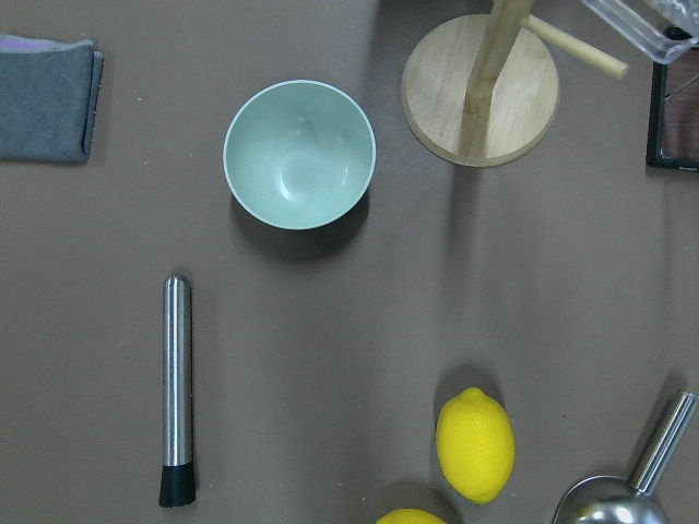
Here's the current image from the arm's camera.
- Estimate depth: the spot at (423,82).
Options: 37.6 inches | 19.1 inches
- 19.1 inches
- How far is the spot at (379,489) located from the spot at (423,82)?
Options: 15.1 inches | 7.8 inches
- 15.1 inches
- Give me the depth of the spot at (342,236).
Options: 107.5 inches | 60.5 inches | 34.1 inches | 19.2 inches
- 19.2 inches
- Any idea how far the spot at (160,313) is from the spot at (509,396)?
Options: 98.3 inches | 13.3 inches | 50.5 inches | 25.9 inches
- 13.3 inches
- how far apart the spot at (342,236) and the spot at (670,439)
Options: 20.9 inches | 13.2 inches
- 13.2 inches
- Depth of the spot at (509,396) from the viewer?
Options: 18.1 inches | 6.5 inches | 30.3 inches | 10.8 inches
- 18.1 inches
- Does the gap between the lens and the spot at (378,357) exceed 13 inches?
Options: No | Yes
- Yes
